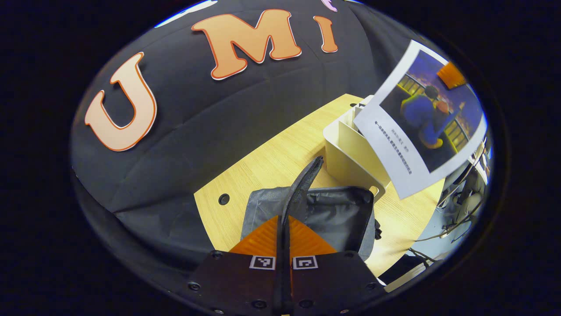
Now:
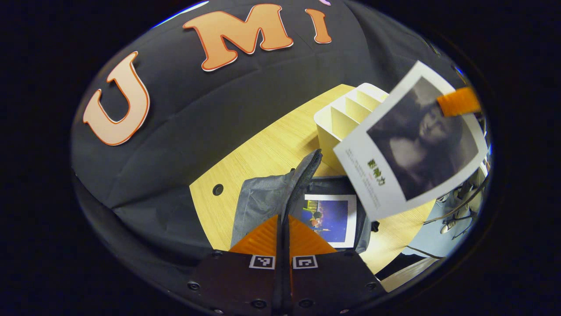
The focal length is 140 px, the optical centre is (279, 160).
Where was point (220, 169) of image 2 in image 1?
[226, 178]
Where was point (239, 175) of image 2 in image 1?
[246, 186]
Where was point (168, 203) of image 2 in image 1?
[172, 210]
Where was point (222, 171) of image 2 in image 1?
[228, 181]
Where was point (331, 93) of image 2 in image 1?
[335, 103]
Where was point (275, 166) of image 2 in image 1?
[282, 178]
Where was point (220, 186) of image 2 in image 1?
[226, 195]
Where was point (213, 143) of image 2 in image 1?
[220, 153]
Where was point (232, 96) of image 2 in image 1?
[240, 107]
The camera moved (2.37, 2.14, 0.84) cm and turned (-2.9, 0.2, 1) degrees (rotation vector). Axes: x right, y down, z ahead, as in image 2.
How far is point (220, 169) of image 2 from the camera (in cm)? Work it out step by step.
Match in image 1: (226, 178)
Lens distortion: small
Corrected for the turn = (226, 178) rotated by (2.9, -0.2, -1) degrees = (226, 172)
Disparity in x = 226 - 220 = 6 px, too small to triangulate
Depth by eye ≈ 57.2 cm
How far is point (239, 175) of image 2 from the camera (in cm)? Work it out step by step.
Match in image 1: (246, 186)
Lens distortion: small
Corrected for the turn = (246, 186) rotated by (2.9, -0.2, -1) degrees = (246, 179)
Disparity in x = 246 - 239 = 7 px, too small to triangulate
Depth by eye ≈ 52.7 cm
